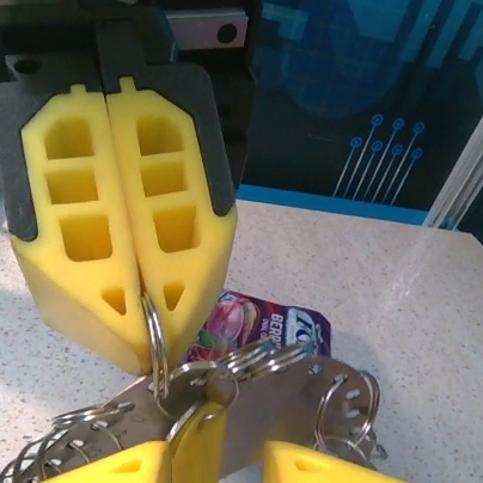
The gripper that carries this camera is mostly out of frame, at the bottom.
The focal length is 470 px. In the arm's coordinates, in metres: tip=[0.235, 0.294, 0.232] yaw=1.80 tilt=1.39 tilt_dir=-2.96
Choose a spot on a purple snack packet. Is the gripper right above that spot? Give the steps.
Purple snack packet: pixel (242, 319)
Where the gripper would land: below the image
Error right in the image ≈ 0.070 m
Error up in the image ≈ 0.269 m
Image right, in the arm's axes = (cos(yaw), sin(yaw)) = (cos(1.80), sin(1.80)) = (-0.227, 0.974)
Image up, in the arm's axes = (-sin(yaw), cos(yaw)) = (-0.974, -0.227)
Move = error right · image right + error up · image up = 0.070 · (-0.227, 0.974) + 0.269 · (-0.974, -0.227) = (-0.278, 0.007) m
Target = tip + move = (0.235, 0.294) + (-0.278, 0.007) = (-0.043, 0.301) m
Distance to move = √((-0.278)² + 0.007²) = 0.278 m
Lined up (within 0.02 m)? 0.278 ≥ 0.02, so no
